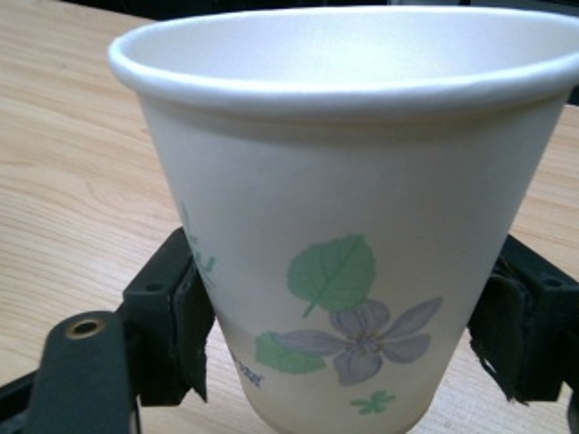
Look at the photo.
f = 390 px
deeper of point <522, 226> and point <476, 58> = point <522, 226>
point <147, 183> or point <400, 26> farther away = point <147, 183>
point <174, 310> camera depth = 7.0 cm
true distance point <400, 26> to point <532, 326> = 6.6 cm
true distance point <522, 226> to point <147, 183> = 23.1 cm
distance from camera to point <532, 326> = 6.9 cm
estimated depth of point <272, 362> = 6.9 cm
